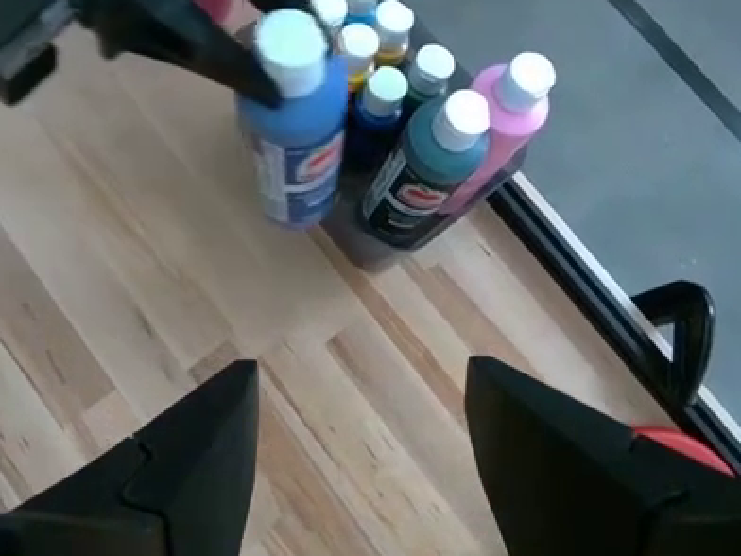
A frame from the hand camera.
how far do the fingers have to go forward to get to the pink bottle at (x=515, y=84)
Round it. around 27 cm
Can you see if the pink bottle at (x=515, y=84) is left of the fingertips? no
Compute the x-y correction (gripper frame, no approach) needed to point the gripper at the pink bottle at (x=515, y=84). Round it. 10 cm to the right, then 4 cm up
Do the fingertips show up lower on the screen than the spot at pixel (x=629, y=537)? no
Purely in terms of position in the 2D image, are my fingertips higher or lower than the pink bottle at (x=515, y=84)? lower
